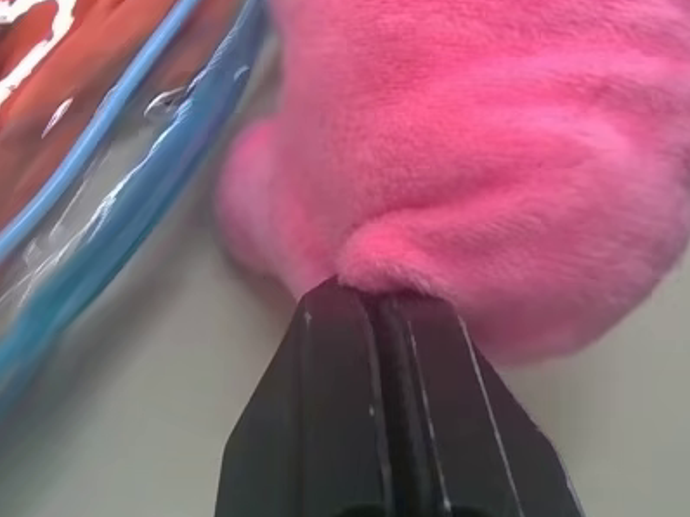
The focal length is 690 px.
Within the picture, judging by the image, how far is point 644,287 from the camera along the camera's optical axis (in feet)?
0.287

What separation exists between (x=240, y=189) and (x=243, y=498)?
3.20 inches

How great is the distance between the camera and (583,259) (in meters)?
0.084

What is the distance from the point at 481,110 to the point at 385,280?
26mm

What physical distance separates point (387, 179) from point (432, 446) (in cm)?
3.9

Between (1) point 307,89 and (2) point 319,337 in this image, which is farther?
(1) point 307,89

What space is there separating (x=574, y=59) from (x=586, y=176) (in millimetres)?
18

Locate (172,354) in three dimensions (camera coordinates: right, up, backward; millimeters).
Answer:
(-35, -20, -139)

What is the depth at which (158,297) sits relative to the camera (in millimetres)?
143

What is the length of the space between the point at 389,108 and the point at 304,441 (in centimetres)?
4.9

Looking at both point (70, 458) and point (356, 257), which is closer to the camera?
point (356, 257)

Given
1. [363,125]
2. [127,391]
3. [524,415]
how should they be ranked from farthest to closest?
[127,391]
[363,125]
[524,415]

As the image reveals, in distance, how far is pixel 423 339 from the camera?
0.073 metres

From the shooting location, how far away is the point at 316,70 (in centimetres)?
9.9

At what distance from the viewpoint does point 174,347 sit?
14.0 cm

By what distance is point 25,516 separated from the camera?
121 millimetres

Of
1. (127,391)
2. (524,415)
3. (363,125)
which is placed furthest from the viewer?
(127,391)

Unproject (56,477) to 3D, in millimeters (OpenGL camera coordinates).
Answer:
(-54, -41, -125)

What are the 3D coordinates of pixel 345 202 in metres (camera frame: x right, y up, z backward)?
(0.000, 0.008, -0.093)

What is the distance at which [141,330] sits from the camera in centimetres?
14.0

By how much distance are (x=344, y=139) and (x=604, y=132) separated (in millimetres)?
34

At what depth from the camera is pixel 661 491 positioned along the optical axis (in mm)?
146
